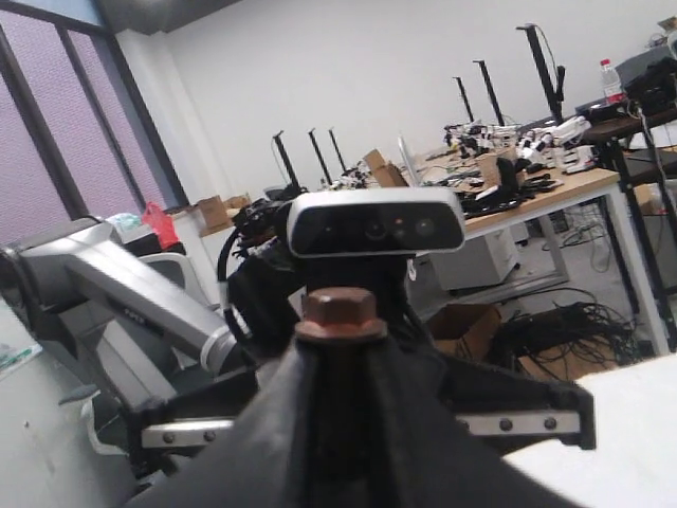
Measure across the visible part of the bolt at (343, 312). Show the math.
Physical size ≈ 1.6 cm
Endpoints: (303, 314), (376, 312)
Apparent size = √((376 − 303)² + (314 − 312)²) = 73 px
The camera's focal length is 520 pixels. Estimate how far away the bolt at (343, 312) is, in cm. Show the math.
Distance from the camera = focal length × physical size ÷ apparent size = 520 × 1.6 ÷ 73 = 11.4 cm
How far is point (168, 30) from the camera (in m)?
5.279
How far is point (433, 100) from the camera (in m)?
4.873
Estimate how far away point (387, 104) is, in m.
4.964
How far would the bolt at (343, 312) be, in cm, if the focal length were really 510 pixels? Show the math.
Distance from the camera = focal length × physical size ÷ apparent size = 510 × 1.6 ÷ 73 = 11.2 cm
